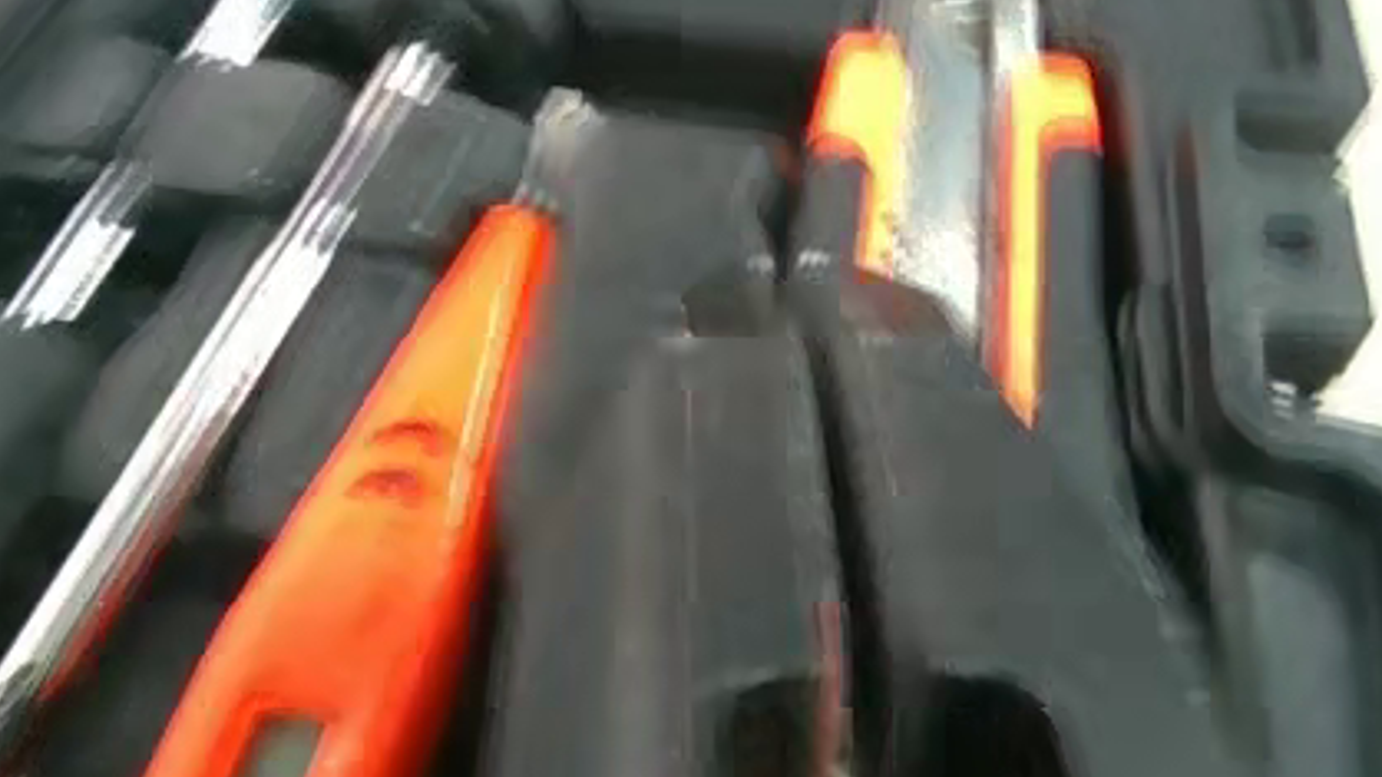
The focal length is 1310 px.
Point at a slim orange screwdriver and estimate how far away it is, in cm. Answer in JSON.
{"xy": [368, 567], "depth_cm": 10.0}
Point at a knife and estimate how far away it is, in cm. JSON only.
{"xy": [953, 147], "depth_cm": 12.9}
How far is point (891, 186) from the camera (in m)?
0.121
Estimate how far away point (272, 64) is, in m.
0.141
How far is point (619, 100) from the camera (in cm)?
15.7
